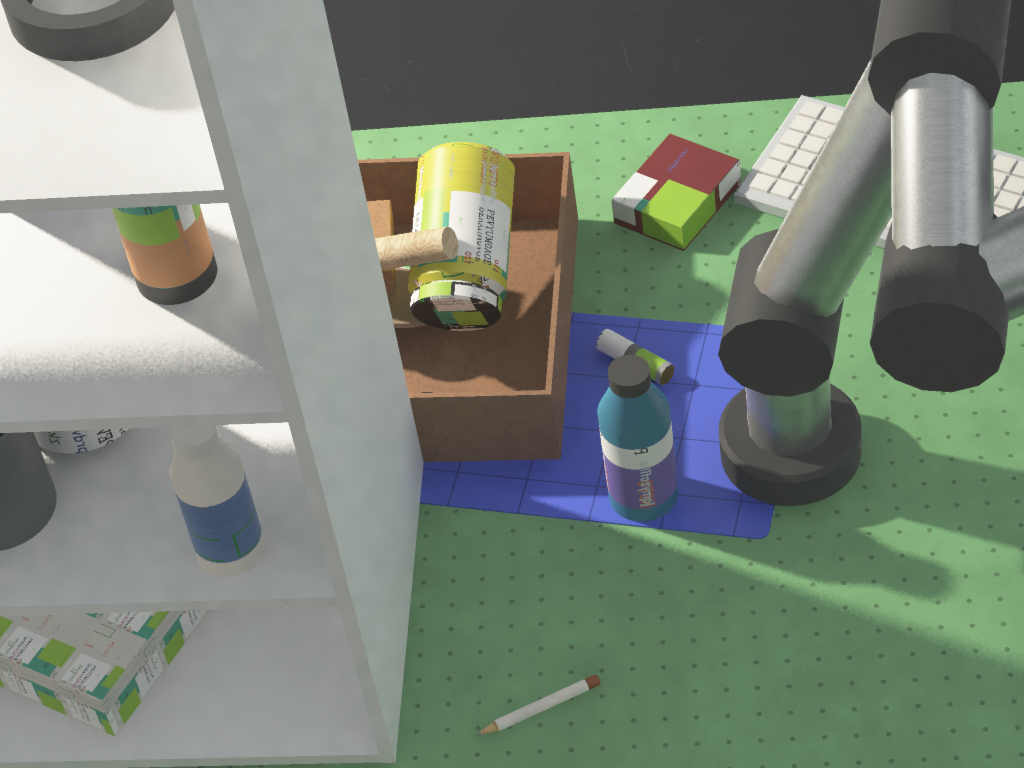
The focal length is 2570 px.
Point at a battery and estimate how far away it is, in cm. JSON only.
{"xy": [626, 346], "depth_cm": 200.3}
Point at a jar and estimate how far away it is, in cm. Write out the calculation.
Location: (480, 227)
Opposite edges: (454, 329), (467, 142)
Size in the image = √((467 - 454)² + (329 - 142)²) = 187 px
Real size ≈ 14.5 cm
Depth = focal length · real size / size in the image = 2570 · 14.5 / 187 = 199.3 cm
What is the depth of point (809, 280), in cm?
174.5
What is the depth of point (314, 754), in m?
1.793
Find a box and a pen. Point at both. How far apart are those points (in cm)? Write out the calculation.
Box: pixel (676, 191), depth ≈ 209.9 cm
Pen: pixel (542, 704), depth ≈ 180.3 cm
Offset across the image ≈ 39.8 cm
Depth offset = 209.9 - 180.3 = 29.6 cm
Total distance = √(offset across the image² + depth offset²) = √(39.8² + 29.6²) = 49.6 cm
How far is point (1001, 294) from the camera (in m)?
1.549
